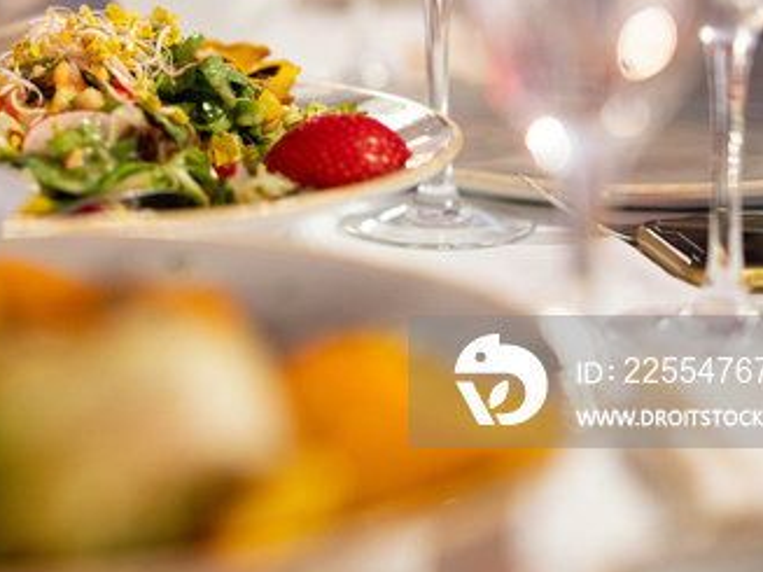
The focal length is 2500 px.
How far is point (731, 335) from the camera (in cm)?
67.3
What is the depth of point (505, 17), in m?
0.64
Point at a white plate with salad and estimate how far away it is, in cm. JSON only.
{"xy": [64, 131], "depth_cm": 75.1}
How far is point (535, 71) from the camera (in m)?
0.63
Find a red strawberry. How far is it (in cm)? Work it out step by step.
Pixel: (337, 150)
Opposite edges: (267, 157), (407, 145)
Size in pixels = √((407 - 267)² + (157 - 145)²) = 141 px
True size ≈ 4.2 cm
Distance from the camera = focal length · true size / size in pixels = 2500 · 4.2 / 141 = 74.5 cm
